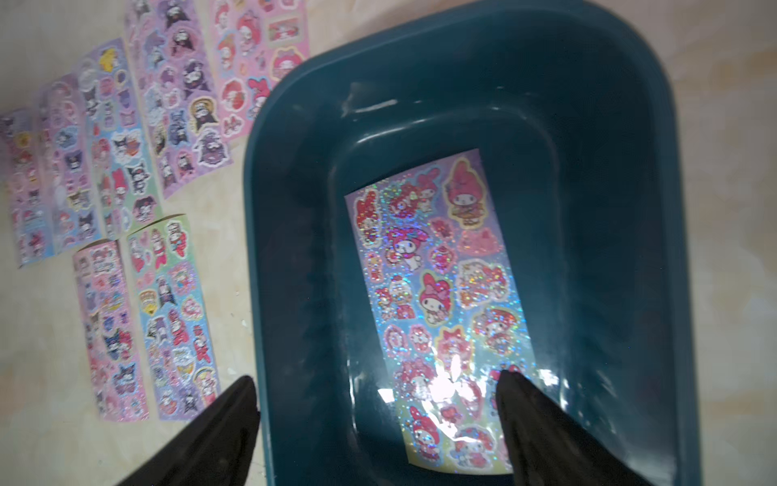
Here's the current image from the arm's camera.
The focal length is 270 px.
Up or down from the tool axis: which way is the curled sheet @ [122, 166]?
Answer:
Up.
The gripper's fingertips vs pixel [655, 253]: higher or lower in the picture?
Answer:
Lower.
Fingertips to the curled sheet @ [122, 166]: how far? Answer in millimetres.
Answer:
~319 mm.
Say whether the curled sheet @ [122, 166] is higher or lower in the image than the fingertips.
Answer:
Higher.
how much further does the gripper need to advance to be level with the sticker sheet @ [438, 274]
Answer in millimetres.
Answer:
~70 mm.
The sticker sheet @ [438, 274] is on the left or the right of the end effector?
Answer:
Right.
